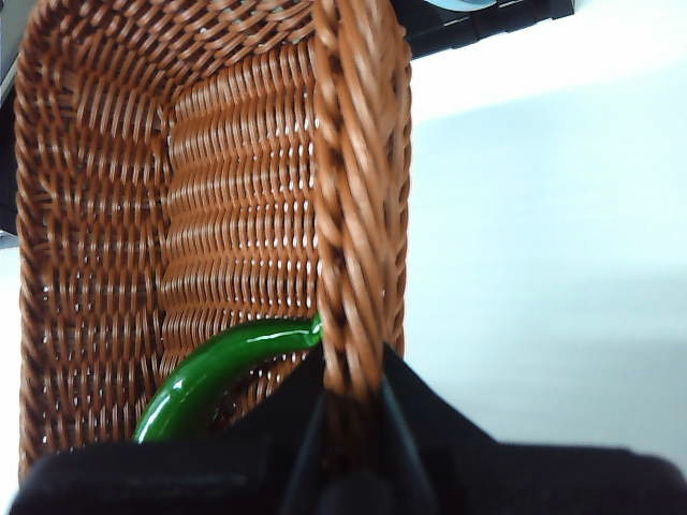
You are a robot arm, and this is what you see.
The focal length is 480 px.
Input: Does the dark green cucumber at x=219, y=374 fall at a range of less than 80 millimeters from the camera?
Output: Nope
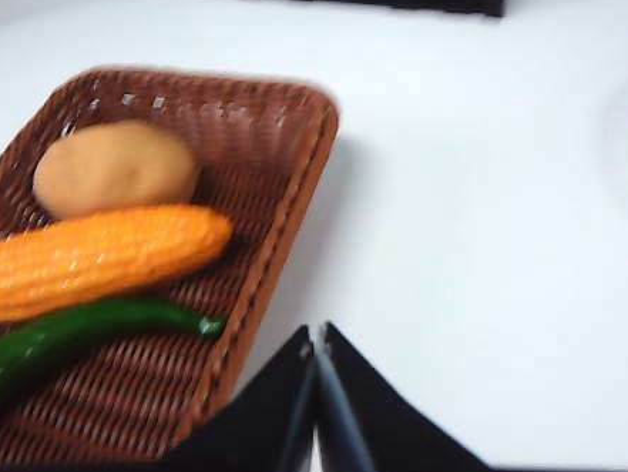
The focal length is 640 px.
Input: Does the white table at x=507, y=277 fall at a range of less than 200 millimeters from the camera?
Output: Nope
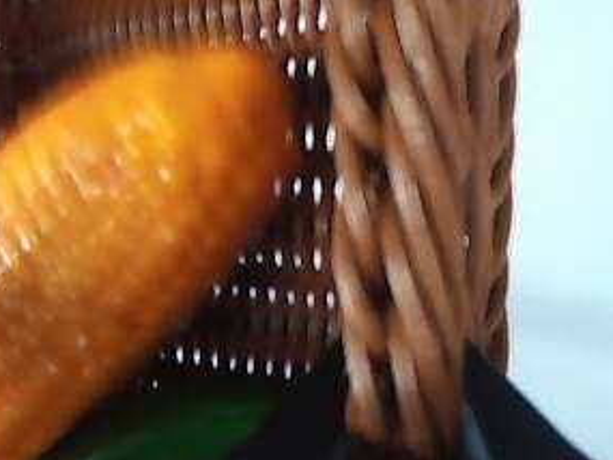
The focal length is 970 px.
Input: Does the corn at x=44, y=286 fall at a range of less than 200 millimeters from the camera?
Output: Yep
